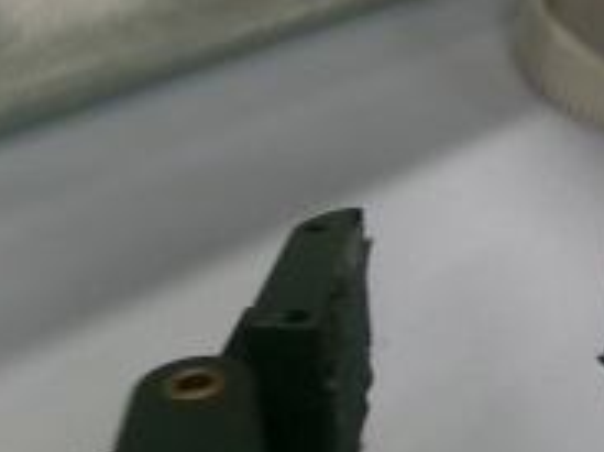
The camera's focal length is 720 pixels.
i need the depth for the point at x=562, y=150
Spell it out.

Eight inches

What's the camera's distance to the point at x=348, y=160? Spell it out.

Eight inches

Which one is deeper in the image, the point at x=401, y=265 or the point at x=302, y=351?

The point at x=401, y=265

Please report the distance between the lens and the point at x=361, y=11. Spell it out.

Nine inches

